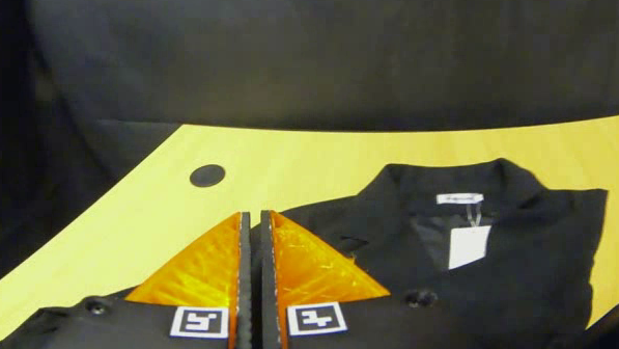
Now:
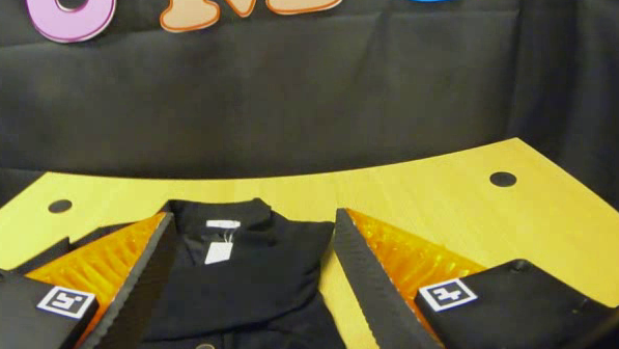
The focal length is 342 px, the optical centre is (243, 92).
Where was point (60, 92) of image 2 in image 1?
[213, 16]
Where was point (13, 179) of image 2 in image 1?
[139, 135]
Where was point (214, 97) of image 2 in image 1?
[438, 19]
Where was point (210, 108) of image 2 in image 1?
[433, 35]
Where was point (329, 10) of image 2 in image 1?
out of view
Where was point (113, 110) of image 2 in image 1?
[293, 37]
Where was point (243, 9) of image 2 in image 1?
out of view
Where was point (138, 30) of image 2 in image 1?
out of view
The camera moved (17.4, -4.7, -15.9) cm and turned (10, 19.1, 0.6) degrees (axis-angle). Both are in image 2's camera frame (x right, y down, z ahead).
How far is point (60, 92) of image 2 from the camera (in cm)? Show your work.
Match in image 1: (213, 16)
Lens distortion: too large to triangulate
Estimated depth ≈ 68.5 cm
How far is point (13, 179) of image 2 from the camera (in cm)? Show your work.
Match in image 1: (139, 135)
Lens distortion: too large to triangulate
Estimated depth ≈ 74.7 cm
